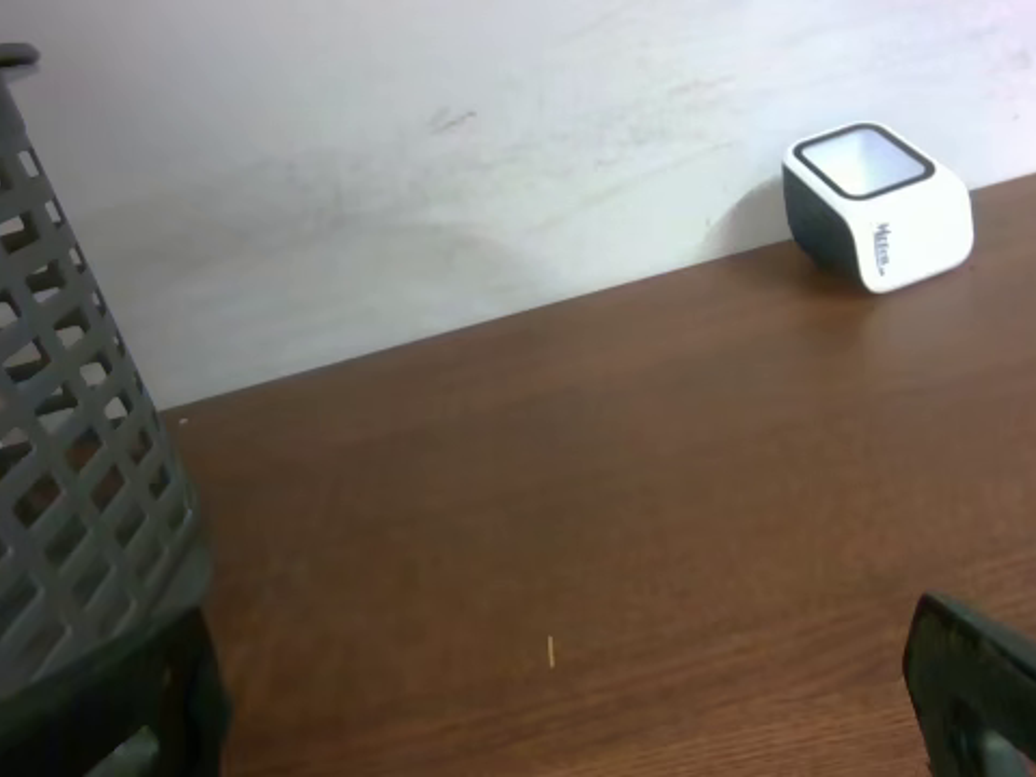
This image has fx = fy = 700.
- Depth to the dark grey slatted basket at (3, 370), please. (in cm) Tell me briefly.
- The camera is separated from the dark grey slatted basket at (3, 370) by 27.8cm.
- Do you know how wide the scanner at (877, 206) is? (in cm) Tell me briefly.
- In reality, the scanner at (877, 206) is 12.3cm wide.
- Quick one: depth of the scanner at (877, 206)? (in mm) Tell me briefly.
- In this image, the depth of the scanner at (877, 206) is roughly 471mm.
